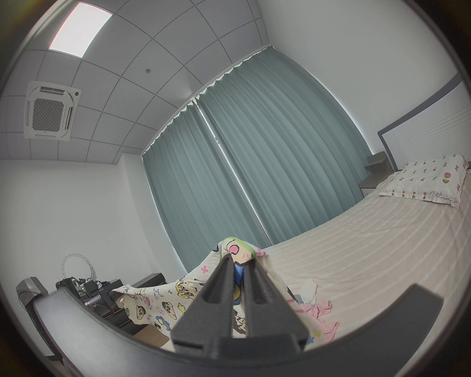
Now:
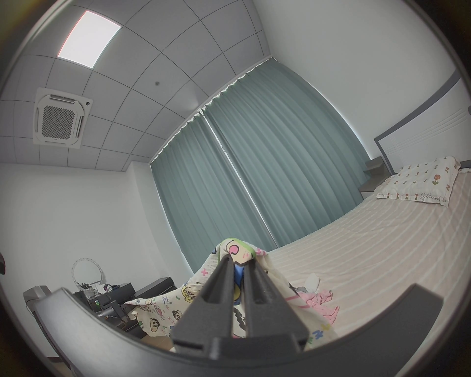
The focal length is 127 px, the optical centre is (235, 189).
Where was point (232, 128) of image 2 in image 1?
[227, 118]
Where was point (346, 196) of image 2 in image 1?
[346, 192]
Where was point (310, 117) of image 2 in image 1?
[310, 108]
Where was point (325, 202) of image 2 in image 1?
[323, 198]
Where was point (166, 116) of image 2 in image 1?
[158, 106]
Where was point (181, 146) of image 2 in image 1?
[173, 137]
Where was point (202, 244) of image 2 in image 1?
[195, 240]
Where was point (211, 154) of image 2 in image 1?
[204, 146]
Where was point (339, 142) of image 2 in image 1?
[340, 136]
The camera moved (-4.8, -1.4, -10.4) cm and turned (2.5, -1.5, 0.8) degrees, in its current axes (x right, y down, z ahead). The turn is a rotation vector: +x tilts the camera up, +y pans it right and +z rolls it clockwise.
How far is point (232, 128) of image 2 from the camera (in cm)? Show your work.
Match in image 1: (227, 118)
Lens distortion: too large to triangulate
Estimated depth ≈ 179.8 cm
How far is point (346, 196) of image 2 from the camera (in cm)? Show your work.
Match in image 1: (346, 192)
Lens distortion: too large to triangulate
Estimated depth ≈ 122.5 cm
